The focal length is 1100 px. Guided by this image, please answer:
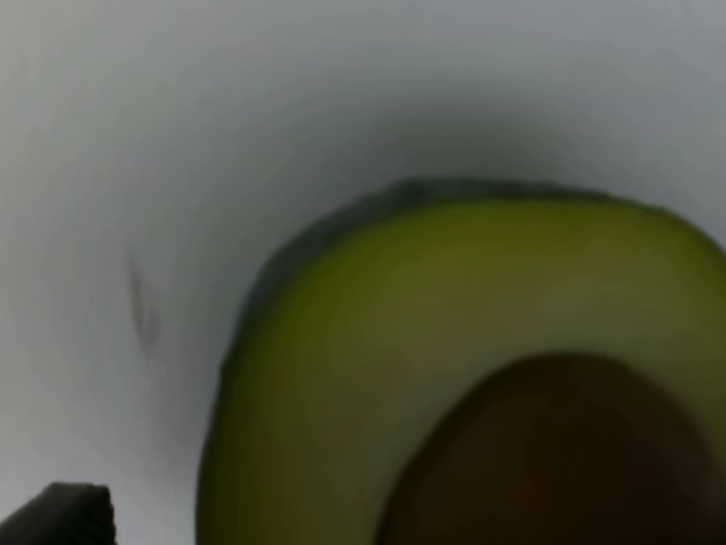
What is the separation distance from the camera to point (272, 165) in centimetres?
14.0

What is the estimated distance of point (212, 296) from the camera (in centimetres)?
14.6

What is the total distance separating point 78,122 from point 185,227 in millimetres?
18

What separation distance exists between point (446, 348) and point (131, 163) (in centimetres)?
5.8

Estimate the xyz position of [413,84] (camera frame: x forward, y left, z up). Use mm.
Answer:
(136, -6, 23)

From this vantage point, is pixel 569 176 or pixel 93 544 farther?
pixel 569 176

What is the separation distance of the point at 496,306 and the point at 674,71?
0.176 ft

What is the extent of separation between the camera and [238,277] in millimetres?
145

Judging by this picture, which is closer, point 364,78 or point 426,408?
point 426,408

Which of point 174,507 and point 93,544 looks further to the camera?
point 174,507

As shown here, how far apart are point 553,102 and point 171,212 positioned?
0.165ft

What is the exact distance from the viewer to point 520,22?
134 mm

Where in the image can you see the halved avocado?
(515, 460)

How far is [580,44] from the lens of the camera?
135 mm

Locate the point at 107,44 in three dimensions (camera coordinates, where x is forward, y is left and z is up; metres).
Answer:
(0.134, 0.031, 0.027)

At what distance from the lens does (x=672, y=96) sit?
137mm

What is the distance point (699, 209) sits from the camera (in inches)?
5.59

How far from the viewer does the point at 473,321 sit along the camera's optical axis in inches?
3.90
